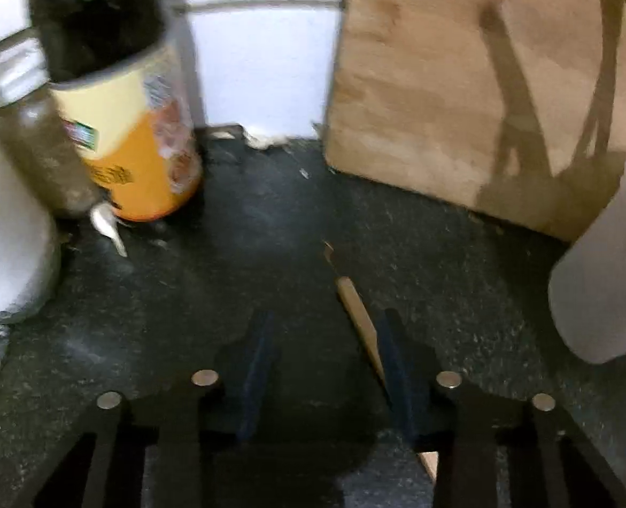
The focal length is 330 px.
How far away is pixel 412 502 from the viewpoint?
0.11m

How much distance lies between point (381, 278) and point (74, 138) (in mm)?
161

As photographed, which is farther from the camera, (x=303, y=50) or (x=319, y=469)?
(x=303, y=50)

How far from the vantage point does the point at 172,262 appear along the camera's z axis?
162mm

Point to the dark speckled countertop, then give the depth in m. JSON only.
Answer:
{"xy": [229, 260], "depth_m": 0.165}

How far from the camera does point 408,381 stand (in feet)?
0.26

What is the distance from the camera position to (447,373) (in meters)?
0.08

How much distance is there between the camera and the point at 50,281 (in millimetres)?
137

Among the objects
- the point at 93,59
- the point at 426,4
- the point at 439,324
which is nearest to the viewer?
the point at 93,59

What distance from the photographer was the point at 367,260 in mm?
170

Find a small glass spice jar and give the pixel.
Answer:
(42, 142)

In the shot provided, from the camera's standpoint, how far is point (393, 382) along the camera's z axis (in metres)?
0.09

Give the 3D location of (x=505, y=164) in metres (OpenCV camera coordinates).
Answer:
(0.110, -0.050, 0.160)

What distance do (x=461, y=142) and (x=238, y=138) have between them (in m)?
0.13

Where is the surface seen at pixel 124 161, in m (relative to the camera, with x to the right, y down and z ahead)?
(-0.080, -0.038, 0.119)

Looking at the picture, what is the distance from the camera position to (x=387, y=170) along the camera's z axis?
0.617 feet

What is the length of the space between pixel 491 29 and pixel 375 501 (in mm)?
217

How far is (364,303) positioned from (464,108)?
0.11 meters

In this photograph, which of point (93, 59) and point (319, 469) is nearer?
point (93, 59)

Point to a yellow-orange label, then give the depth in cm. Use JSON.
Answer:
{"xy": [120, 140], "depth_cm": 11.0}

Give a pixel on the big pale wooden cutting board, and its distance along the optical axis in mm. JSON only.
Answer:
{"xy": [475, 52], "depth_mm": 121}
